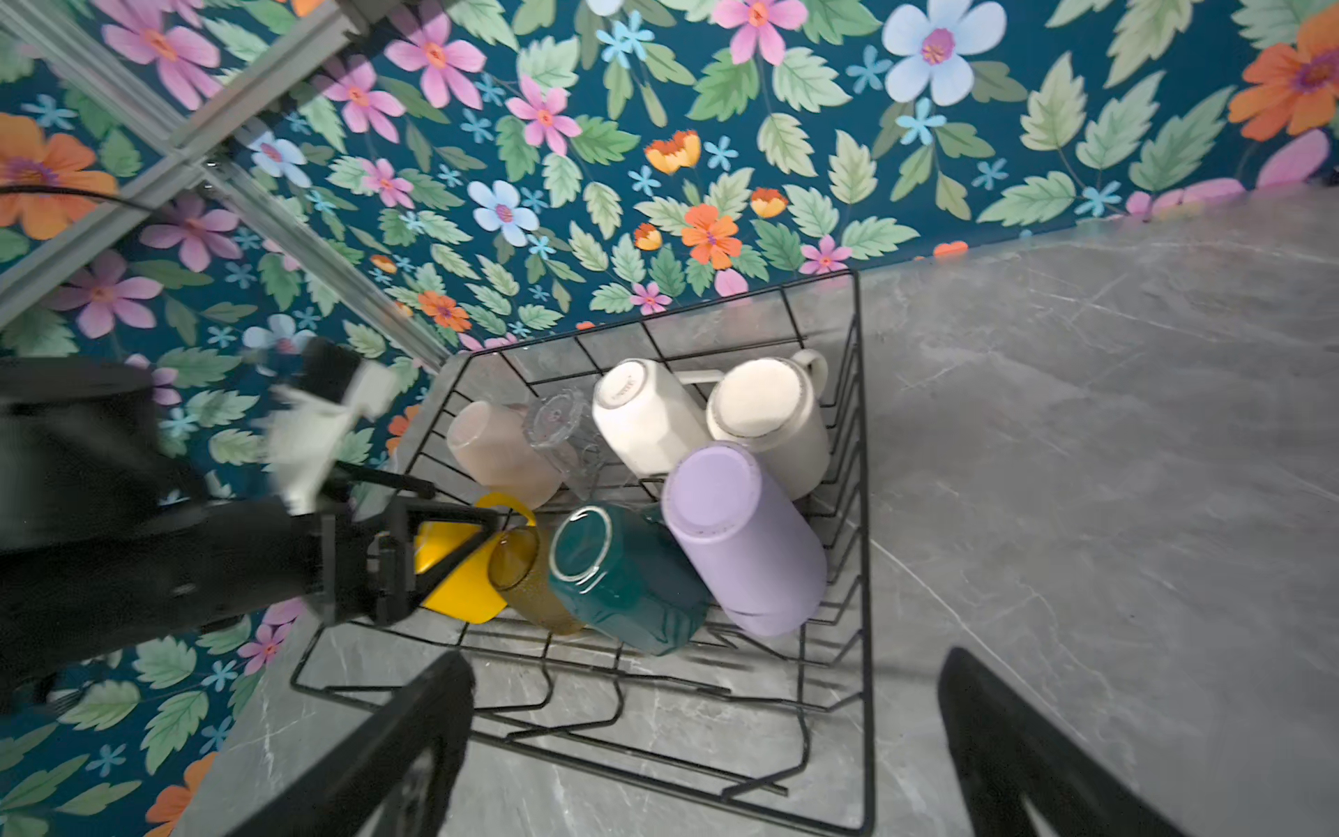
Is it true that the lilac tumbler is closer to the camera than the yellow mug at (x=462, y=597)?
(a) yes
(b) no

(a) yes

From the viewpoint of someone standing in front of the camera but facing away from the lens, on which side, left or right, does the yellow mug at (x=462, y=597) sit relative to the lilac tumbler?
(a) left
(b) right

(a) left

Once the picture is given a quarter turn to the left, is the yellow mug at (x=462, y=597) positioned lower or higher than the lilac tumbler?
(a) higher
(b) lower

(b) lower

